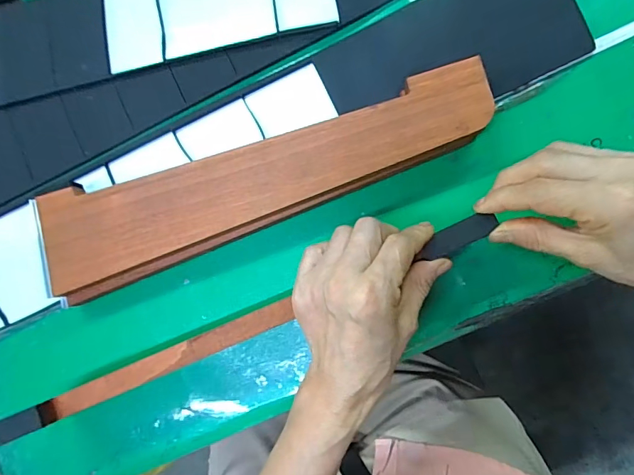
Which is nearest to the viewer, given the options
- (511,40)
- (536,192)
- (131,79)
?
(536,192)

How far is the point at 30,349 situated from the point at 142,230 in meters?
0.154

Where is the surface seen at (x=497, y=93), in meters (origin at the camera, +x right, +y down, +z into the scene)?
(0.139, -0.111, 0.329)

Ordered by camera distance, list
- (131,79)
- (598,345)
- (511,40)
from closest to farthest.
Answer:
(511,40)
(131,79)
(598,345)

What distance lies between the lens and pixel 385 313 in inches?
9.22

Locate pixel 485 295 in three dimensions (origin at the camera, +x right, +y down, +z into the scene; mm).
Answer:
(125, 43, 317)

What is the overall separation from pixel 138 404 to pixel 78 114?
250 millimetres

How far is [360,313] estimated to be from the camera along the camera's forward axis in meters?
0.232

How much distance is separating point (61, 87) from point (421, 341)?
14.46 inches

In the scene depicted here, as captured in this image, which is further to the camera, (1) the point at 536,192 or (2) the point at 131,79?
(2) the point at 131,79

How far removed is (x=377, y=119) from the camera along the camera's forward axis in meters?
0.300

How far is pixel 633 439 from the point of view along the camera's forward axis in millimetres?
905

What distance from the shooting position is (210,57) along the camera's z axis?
0.353 metres

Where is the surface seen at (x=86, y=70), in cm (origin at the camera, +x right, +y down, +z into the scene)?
(-19.8, -14.3, 36.6)

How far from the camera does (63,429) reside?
13.91 inches

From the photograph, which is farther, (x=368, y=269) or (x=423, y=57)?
(x=423, y=57)

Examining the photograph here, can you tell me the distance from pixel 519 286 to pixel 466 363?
0.490m

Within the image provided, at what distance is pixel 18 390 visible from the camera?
0.355 meters

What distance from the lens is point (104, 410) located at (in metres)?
0.353

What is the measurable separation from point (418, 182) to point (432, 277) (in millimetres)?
93

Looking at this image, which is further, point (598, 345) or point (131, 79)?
point (598, 345)

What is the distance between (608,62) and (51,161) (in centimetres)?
45.2

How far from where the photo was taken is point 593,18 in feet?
1.065
